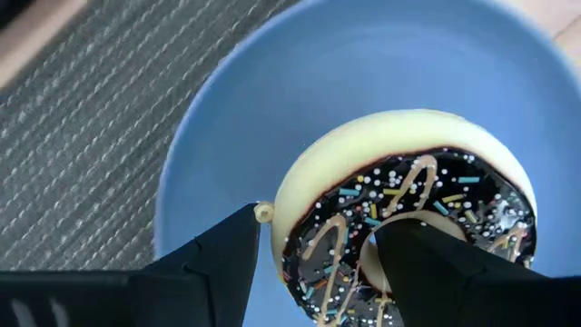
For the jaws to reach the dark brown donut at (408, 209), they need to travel 2.4 cm to the right, 1.4 cm up and 2.0 cm back.
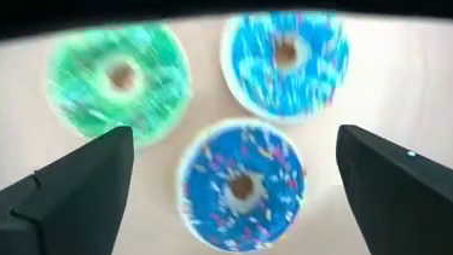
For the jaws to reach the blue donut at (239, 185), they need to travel 0.5 cm to the right, 4.1 cm down and 4.0 cm forward.
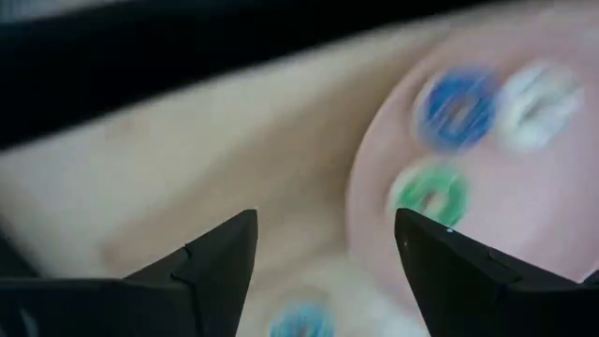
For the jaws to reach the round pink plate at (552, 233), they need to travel 18.5 cm to the right, 6.9 cm down and 10.7 cm forward.
